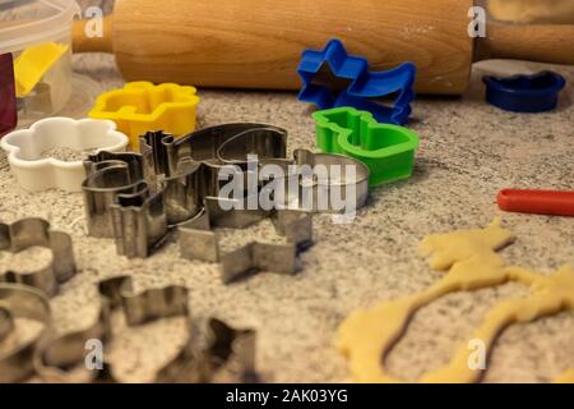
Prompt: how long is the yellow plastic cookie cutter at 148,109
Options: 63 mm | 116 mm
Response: 63 mm

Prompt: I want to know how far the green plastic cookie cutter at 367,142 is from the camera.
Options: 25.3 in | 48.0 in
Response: 25.3 in

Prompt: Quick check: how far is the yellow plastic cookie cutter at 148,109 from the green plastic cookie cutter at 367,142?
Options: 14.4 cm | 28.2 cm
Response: 14.4 cm

